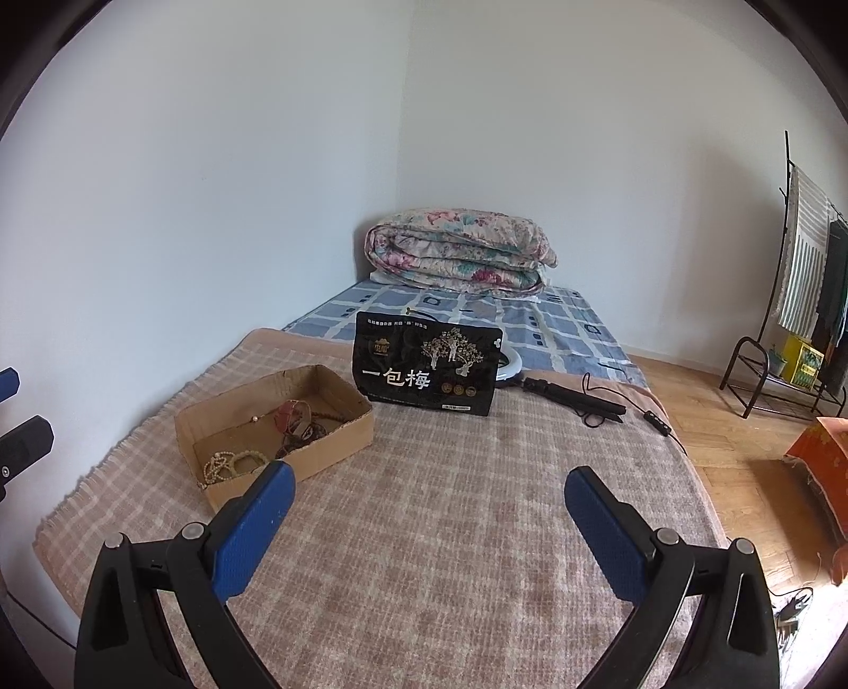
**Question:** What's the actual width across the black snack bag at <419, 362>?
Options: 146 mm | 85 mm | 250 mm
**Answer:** 146 mm

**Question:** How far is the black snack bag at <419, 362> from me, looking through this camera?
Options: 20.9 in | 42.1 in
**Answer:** 20.9 in

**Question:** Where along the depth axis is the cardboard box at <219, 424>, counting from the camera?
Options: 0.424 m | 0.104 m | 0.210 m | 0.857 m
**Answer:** 0.424 m

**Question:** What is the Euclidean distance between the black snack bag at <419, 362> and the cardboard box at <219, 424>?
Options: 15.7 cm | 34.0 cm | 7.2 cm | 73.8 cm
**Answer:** 34.0 cm

